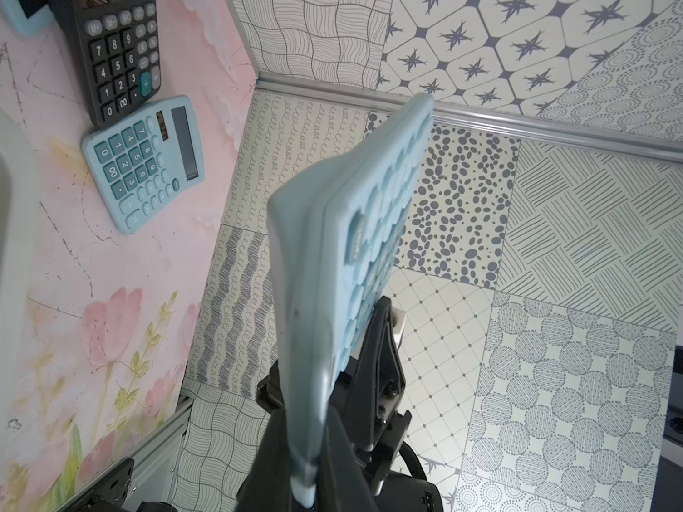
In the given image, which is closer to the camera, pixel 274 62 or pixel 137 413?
pixel 137 413

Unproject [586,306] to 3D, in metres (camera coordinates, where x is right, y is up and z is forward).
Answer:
(0.492, -0.098, 0.698)

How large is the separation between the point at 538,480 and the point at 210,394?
2.332 ft

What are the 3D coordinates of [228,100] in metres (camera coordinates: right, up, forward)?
(-0.215, 0.274, 0.552)

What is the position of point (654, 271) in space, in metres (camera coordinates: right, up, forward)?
(0.622, -0.030, 0.706)

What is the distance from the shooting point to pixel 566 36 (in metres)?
0.50

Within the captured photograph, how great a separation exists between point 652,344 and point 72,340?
3.257 ft

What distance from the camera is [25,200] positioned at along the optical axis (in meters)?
0.11

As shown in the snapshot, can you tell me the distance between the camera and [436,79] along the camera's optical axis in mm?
638

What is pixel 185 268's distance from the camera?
524mm

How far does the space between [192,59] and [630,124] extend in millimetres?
819

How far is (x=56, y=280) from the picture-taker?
274 millimetres

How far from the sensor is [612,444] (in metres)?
0.68

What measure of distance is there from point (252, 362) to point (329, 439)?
67.2 cm

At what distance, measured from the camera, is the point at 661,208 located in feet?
2.36

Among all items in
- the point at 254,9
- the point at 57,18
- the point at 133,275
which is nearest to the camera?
the point at 57,18

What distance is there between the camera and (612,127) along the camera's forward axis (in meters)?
0.69

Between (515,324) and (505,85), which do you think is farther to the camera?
(515,324)

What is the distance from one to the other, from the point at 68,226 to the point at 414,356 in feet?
2.10

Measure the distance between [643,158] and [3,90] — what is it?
1.03 metres

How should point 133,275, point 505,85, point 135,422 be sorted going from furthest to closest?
point 505,85, point 135,422, point 133,275

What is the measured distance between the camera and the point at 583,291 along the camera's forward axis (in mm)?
701

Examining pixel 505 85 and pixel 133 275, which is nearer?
pixel 133 275
